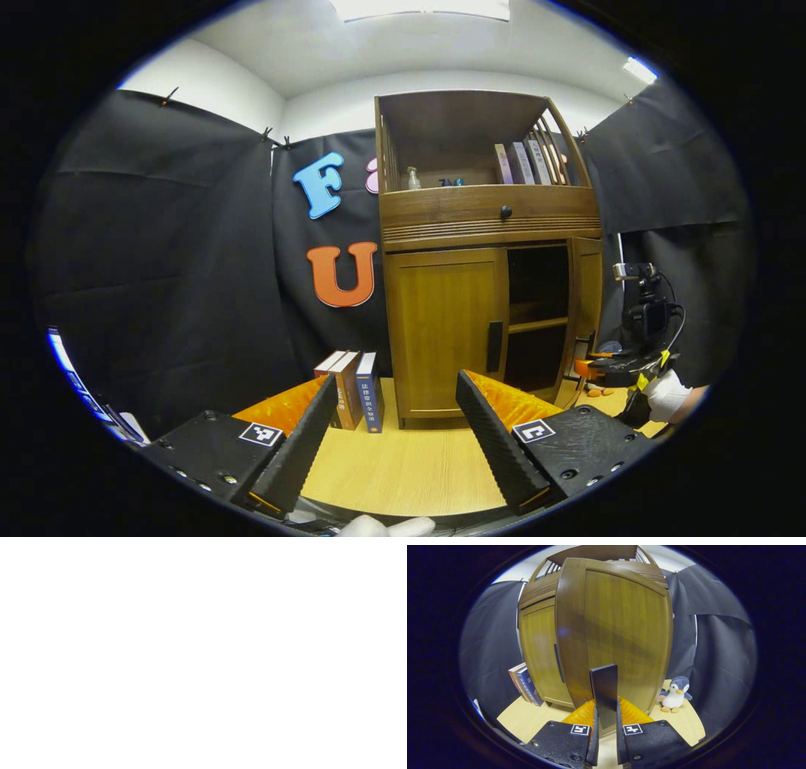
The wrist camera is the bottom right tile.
**Question:** hey which is further back, the surface at x=661, y=700 or the surface at x=676, y=638
A: the surface at x=676, y=638 B: the surface at x=661, y=700
**Answer:** A

**Question:** how far away is the surface at x=528, y=685 from the camera in this shot
A: 20.2cm B: 40.6cm C: 28.6cm
**Answer:** B

**Question:** What's the distance from my viewpoint to the surface at x=690, y=643?
A: 68.1cm B: 40.1cm
**Answer:** A

